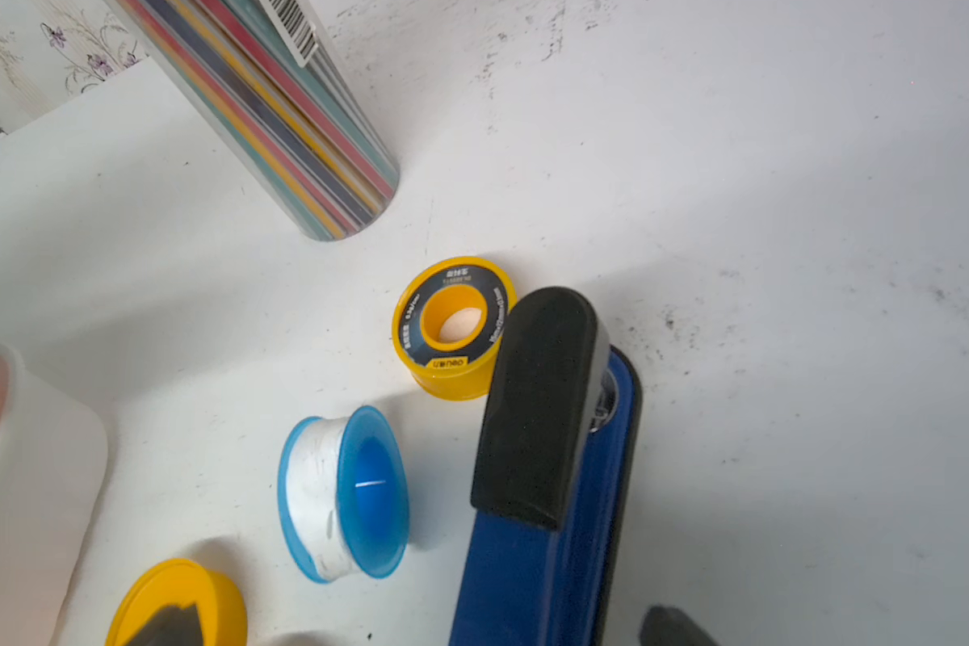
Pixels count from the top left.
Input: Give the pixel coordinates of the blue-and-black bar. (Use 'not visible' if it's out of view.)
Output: 534,560
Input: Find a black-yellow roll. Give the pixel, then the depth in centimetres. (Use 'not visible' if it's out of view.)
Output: 455,328, 22.6 cm
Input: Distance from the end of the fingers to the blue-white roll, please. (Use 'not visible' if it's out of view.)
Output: The blue-white roll is 7.7 cm away.
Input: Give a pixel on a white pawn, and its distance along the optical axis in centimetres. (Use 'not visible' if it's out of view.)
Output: not visible
